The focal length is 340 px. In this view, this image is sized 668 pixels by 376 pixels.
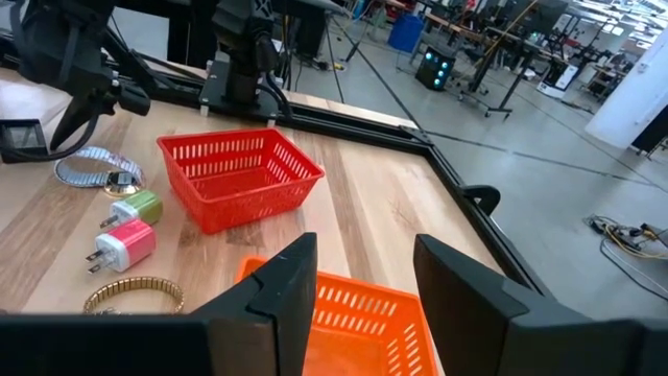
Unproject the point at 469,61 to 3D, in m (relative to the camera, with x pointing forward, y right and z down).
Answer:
(5.305, 2.116, -2.032)

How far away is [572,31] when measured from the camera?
5004 millimetres

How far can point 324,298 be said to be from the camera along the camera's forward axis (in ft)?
0.916

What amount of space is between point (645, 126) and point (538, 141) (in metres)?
1.490

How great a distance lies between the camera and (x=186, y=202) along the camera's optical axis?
1.158 ft

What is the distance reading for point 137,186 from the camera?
360mm

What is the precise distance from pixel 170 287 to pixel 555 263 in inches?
101.83

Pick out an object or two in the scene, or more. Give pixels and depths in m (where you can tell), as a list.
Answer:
- metal watch band (99, 167)
- orange bin (365, 313): 0.287 m
- gold band (130, 296)

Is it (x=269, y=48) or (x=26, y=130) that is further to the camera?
(x=269, y=48)

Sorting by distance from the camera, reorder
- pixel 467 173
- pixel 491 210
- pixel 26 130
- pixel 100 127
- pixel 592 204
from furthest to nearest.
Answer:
pixel 592 204
pixel 467 173
pixel 491 210
pixel 100 127
pixel 26 130

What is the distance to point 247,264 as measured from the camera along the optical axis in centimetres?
26.2

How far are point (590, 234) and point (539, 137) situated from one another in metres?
2.313

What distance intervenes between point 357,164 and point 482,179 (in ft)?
8.939

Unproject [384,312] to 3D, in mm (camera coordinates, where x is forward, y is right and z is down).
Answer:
(287, 42, 104)

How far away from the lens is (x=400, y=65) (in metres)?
5.376

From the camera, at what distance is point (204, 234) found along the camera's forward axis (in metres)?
0.346

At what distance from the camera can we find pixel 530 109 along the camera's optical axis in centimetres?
538.2

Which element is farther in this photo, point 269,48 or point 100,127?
point 269,48
